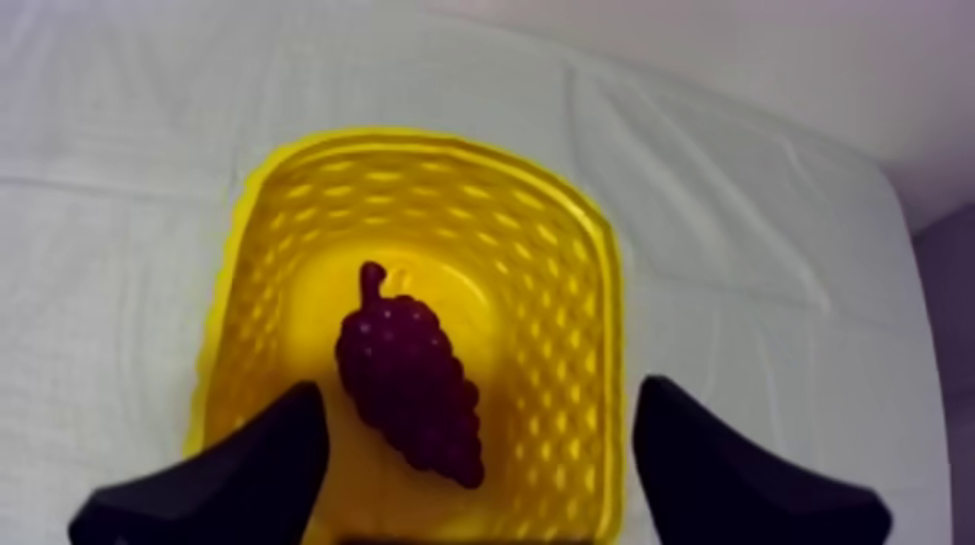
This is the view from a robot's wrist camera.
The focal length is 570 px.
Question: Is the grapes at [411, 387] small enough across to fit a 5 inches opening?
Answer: yep

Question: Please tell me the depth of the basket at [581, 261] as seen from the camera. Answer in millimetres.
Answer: Approximately 313 millimetres.

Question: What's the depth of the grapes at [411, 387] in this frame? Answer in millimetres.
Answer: Maybe 311 millimetres.

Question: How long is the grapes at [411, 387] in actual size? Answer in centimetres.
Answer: I'd say 12.8 centimetres.

